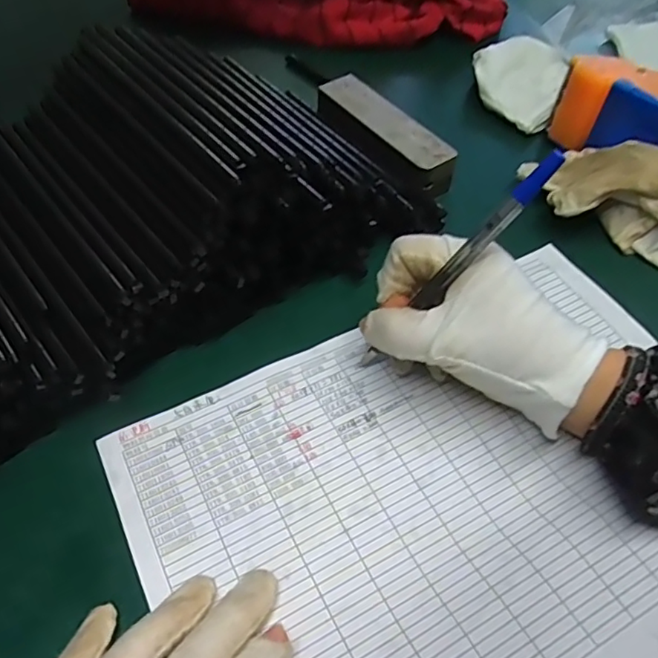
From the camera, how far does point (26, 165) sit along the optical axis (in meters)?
0.334

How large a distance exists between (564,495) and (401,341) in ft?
0.344

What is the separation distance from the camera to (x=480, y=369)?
25.6cm

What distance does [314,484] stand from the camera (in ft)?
0.895

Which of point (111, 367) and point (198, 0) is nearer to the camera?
point (111, 367)

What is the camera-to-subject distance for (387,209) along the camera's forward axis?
1.134 ft

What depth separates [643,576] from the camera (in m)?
0.240

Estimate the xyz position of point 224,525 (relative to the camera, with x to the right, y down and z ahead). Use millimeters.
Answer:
(-47, 89, 261)

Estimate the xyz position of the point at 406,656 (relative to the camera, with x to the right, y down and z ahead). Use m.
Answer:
(0.031, 0.129, 0.226)

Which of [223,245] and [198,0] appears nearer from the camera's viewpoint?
[223,245]

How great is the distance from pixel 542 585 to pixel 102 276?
244 mm

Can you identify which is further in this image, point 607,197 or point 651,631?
point 607,197

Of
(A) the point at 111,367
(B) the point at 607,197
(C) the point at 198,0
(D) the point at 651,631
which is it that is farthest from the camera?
(C) the point at 198,0

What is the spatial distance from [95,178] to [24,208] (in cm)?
4.3

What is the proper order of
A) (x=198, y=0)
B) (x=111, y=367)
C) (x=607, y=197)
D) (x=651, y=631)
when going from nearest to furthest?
(x=651, y=631)
(x=111, y=367)
(x=607, y=197)
(x=198, y=0)

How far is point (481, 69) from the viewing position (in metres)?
0.459

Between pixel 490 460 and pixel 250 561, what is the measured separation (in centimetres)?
12.3

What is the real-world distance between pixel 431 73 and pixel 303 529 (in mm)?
470

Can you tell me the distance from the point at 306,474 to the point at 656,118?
322 millimetres

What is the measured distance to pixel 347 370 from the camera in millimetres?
311

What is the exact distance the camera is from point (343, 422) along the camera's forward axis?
0.963ft

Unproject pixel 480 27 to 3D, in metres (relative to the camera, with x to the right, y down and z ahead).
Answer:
(0.139, -0.278, 0.527)

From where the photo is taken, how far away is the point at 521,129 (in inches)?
17.39
